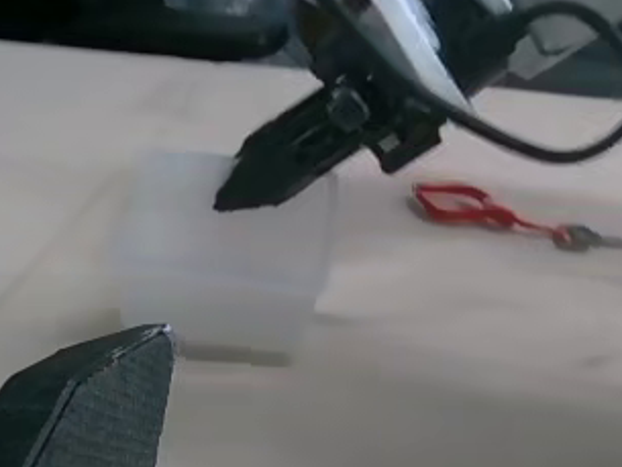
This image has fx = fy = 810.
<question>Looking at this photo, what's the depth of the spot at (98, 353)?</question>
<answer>8.6 cm</answer>
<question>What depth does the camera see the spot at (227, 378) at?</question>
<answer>34.9 cm</answer>
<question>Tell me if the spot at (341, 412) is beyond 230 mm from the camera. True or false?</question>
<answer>True</answer>
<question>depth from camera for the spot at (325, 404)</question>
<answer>33.2 cm</answer>
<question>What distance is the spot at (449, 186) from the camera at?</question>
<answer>48.6 cm</answer>
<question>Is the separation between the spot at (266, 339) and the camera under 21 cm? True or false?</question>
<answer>False</answer>
